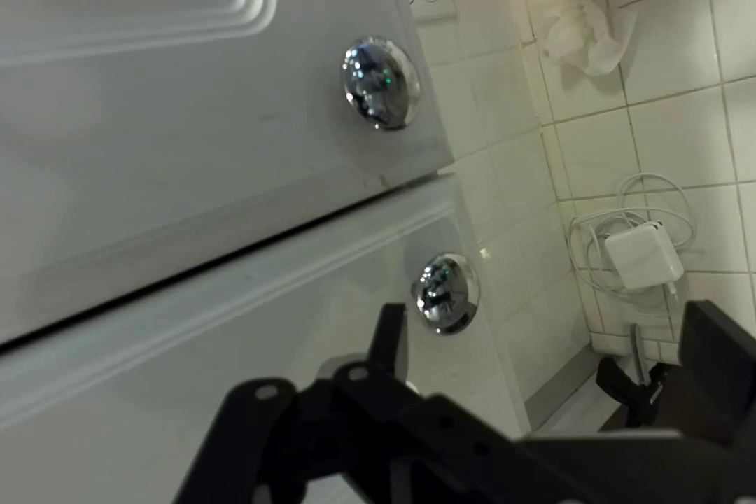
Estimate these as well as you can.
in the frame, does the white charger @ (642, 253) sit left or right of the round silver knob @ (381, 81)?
Right
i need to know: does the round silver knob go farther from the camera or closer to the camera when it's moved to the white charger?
Farther
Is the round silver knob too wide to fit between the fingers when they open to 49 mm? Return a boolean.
False
